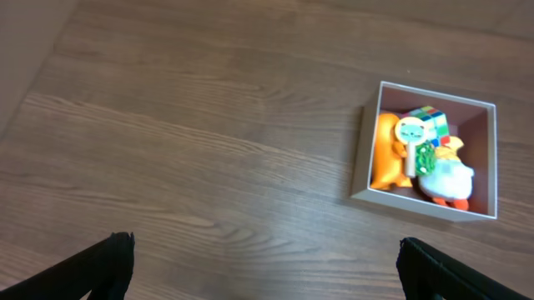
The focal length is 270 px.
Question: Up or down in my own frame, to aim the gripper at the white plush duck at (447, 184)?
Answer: Down.

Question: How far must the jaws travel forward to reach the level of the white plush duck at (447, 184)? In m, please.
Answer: 0.29 m.

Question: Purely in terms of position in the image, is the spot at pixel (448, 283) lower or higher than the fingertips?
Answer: Lower.

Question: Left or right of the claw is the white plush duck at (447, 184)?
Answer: Right.

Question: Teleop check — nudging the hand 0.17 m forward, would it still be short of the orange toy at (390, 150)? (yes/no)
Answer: Yes.

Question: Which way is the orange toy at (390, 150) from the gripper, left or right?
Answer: Right.

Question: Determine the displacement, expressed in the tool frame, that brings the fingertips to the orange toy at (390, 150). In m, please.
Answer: 0.20 m to the right, 0.13 m down, 0.34 m forward.

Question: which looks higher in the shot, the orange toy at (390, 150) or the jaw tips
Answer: The orange toy at (390, 150).

